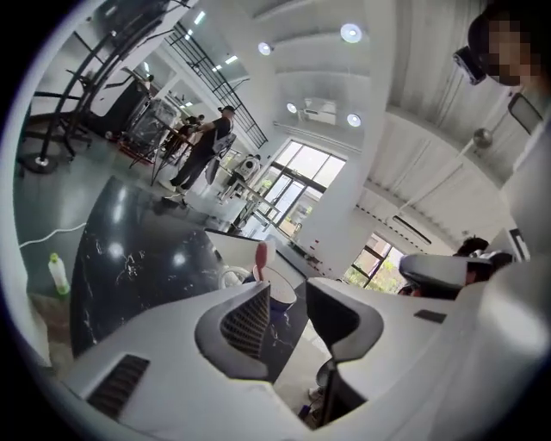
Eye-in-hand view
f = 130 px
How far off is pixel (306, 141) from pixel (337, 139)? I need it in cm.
About 104.6 cm apart.
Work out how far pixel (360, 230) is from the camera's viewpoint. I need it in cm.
I'd estimate 337.1 cm.
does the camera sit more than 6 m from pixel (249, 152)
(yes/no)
No
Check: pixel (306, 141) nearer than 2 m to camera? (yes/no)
No
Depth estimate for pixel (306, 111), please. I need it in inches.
I'd estimate 134.3 in.
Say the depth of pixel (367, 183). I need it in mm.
Looks like 2299 mm.
